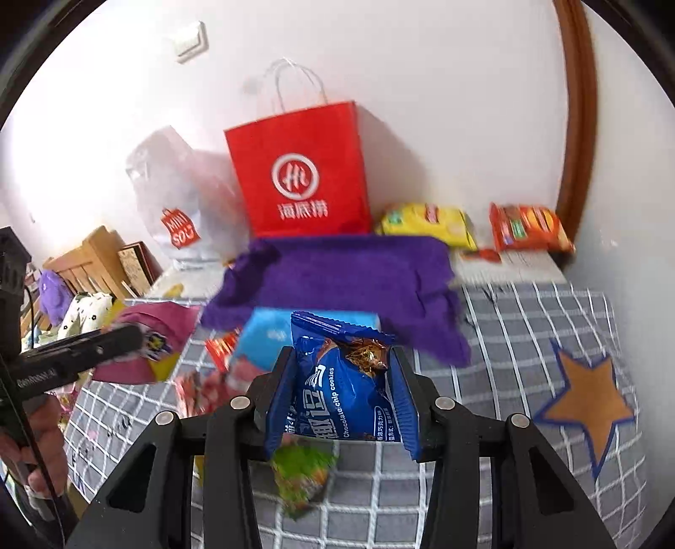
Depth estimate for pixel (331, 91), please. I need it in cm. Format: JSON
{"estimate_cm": 38.7}

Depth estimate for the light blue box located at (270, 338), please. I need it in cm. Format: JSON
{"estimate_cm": 27.3}

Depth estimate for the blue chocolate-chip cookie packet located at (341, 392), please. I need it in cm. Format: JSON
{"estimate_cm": 10.0}

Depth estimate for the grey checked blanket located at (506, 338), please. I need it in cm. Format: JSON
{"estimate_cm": 28.5}

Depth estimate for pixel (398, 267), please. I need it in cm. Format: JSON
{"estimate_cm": 41.5}

